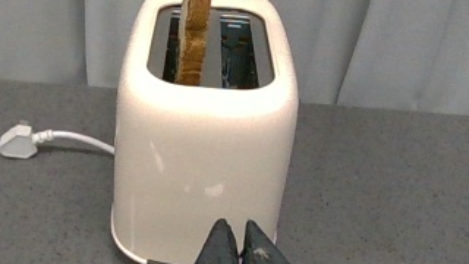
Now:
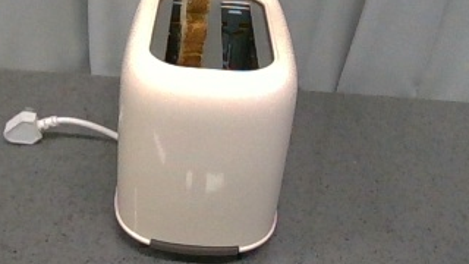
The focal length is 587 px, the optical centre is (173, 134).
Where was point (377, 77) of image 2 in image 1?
[378, 89]
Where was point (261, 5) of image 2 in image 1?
[261, 19]
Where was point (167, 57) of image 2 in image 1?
[165, 74]
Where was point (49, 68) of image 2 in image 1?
[45, 78]
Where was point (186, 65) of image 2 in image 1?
[185, 83]
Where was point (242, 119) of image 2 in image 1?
[242, 139]
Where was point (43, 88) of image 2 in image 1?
[38, 100]
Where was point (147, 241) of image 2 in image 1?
[144, 261]
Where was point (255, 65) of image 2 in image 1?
[255, 81]
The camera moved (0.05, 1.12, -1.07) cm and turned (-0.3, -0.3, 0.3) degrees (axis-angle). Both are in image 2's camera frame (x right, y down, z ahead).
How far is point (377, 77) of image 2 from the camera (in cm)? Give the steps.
In image 1: (378, 89)
Lens distortion: small
Without the rotation = (378, 89) rotated by (0.3, 0.3, -0.3) degrees = (381, 85)
Disparity in y = 85 - 77 = 8 px, too small to triangulate
Estimated depth ~ 70.3 cm
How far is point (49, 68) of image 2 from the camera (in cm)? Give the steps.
In image 1: (45, 78)
Lens distortion: small
Without the rotation = (45, 78) rotated by (0.3, 0.3, -0.3) degrees = (48, 76)
Disparity in y = 76 - 68 = 8 px, too small to triangulate
Estimated depth ~ 73.8 cm
